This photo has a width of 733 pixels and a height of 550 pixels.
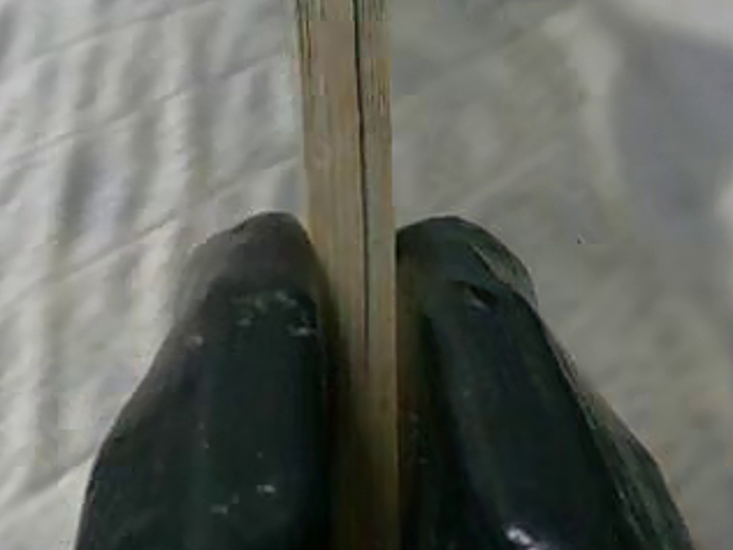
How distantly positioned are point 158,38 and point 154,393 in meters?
0.640

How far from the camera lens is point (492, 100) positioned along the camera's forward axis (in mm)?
675

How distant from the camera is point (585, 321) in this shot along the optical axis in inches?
20.80

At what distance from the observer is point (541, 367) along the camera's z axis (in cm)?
6.8

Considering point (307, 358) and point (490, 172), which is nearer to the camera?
point (307, 358)

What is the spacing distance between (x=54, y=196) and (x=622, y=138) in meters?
0.339

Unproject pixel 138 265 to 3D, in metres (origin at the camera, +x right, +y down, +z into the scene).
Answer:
(-0.123, -0.005, 0.497)

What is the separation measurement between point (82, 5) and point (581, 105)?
0.373 m

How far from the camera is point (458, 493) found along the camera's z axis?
64 mm

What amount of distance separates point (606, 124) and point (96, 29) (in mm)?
365

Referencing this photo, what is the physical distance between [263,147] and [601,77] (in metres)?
0.220

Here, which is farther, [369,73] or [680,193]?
[680,193]

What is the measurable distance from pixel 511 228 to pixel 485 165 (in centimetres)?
5.8

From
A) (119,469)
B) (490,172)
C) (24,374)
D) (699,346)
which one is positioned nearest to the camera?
(119,469)

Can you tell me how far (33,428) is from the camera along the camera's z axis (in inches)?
16.27

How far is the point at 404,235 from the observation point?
8.1 cm

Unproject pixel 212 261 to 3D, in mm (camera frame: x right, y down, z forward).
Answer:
(-13, -1, 79)

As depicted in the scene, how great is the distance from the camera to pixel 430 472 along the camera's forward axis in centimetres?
6.8

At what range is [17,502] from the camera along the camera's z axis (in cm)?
38.7

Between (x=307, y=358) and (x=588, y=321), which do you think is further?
(x=588, y=321)

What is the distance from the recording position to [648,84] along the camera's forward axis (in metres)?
0.551

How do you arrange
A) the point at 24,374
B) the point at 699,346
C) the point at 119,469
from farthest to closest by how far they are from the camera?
the point at 699,346 > the point at 24,374 > the point at 119,469

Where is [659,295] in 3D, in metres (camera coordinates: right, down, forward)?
(0.162, 0.010, 0.538)
